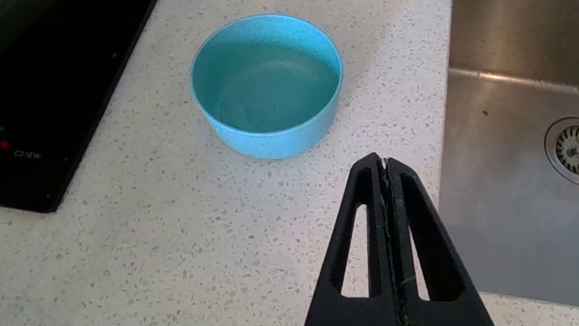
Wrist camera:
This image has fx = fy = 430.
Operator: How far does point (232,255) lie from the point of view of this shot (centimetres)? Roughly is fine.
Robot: About 30 centimetres.
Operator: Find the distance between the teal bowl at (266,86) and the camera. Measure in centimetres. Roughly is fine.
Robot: About 35 centimetres from the camera.
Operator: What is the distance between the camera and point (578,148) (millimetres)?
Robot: 443 millimetres.
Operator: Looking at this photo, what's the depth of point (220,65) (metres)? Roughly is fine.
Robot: About 0.34 metres.
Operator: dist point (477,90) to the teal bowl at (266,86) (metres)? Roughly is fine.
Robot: Close to 0.28 metres.
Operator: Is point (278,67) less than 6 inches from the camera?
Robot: no
